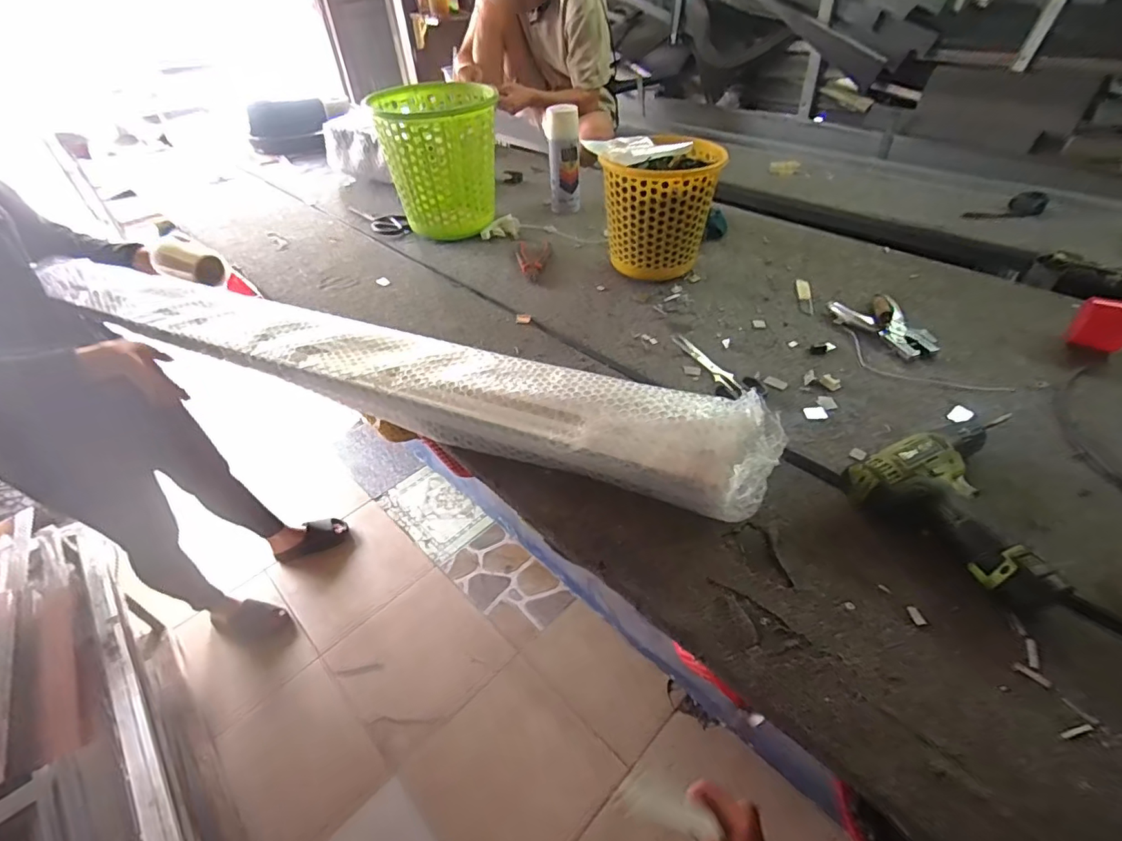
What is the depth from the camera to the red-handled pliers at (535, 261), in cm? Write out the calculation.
Edges: (533, 242), (533, 282)
Physical size across the line of sight ≈ 7.7 cm
Apparent size = 282 - 242 = 40 px
Focal length ≈ 510 px
Distance from the camera = focal length · physical size / apparent size = 510 · 7.7 / 40 = 98.2 cm
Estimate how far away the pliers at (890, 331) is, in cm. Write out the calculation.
Edges: (830, 301), (933, 356)
Physical size across the line of sight ≈ 17.5 cm
Apparent size = √((933 - 830)² + (356 - 301)²) = 117 px
Distance from the camera = focal length · physical size / apparent size = 510 · 17.5 / 117 = 76.3 cm
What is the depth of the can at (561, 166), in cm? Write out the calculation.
Edges: (559, 104), (564, 215)
Physical size across the line of sight ≈ 23.3 cm
Apparent size = √((564 - 559)² + (215 - 104)²) = 111 px
Distance from the camera = focal length · physical size / apparent size = 510 · 23.3 / 111 = 107.1 cm
